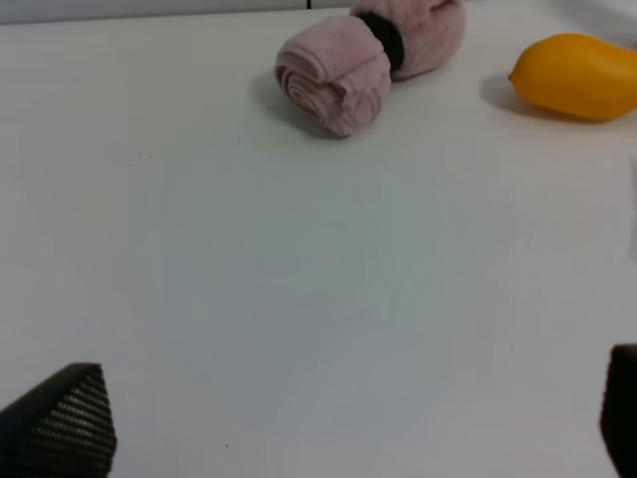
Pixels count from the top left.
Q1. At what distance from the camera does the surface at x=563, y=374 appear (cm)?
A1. 38.2

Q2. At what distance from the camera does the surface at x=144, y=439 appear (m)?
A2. 0.365

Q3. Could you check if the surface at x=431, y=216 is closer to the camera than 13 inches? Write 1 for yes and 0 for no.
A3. 0

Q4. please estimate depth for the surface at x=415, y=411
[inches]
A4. 14.6

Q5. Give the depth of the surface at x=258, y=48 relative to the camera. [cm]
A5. 62.6

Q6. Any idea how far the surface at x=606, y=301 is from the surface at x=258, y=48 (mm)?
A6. 408

